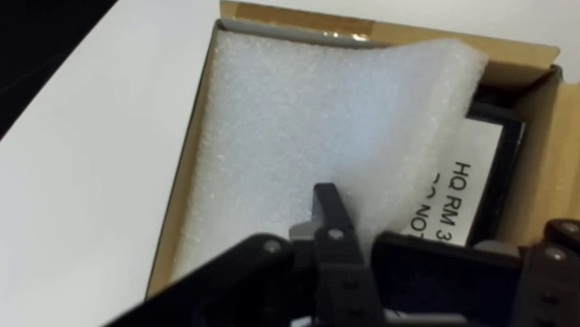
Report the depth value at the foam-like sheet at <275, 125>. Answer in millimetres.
191 millimeters.
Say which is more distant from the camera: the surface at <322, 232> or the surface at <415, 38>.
The surface at <415, 38>.
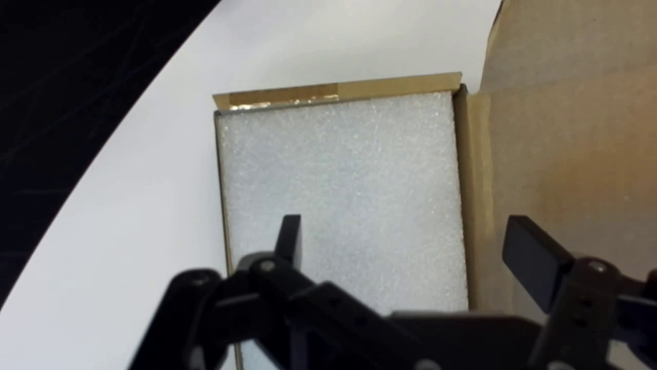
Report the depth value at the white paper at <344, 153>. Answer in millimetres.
193 millimeters.
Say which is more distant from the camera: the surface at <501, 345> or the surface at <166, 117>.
The surface at <166, 117>.
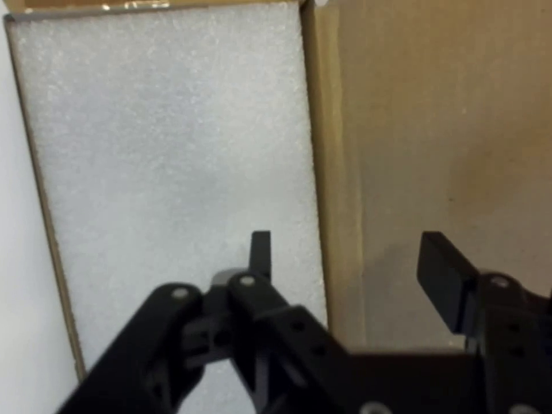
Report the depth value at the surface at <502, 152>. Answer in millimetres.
212 millimeters.
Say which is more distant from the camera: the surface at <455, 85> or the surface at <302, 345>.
The surface at <455, 85>.
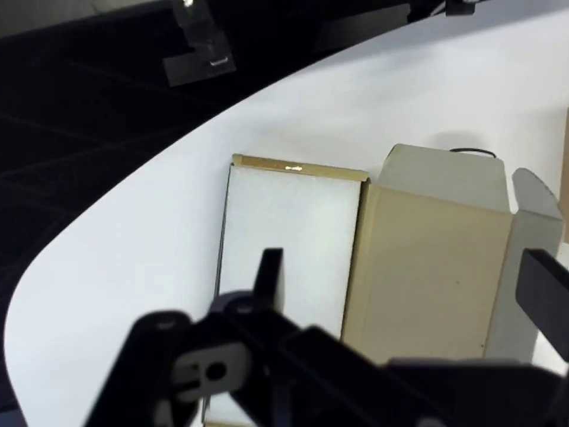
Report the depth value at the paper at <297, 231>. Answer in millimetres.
393 millimeters.
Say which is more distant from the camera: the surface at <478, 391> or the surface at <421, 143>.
The surface at <421, 143>.
